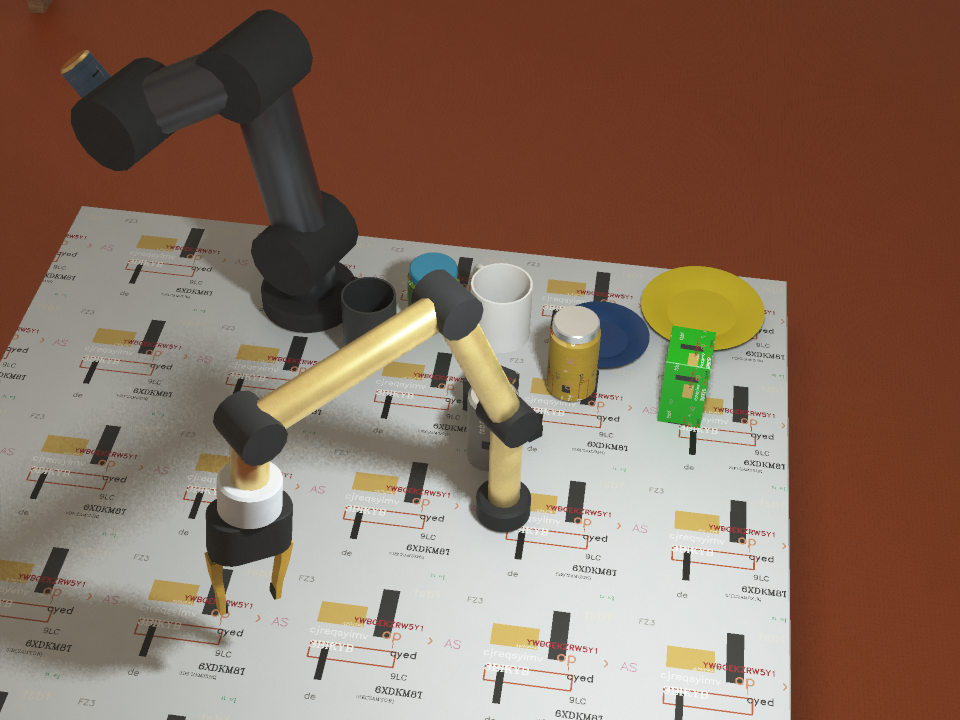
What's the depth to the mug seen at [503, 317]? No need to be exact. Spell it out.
two hundred eleven centimetres
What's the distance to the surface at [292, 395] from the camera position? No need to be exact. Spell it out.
one hundred fifty-four centimetres
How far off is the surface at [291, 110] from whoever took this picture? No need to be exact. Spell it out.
two hundred centimetres
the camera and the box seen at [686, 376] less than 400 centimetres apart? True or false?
true
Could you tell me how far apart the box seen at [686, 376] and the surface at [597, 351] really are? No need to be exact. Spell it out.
thirteen centimetres
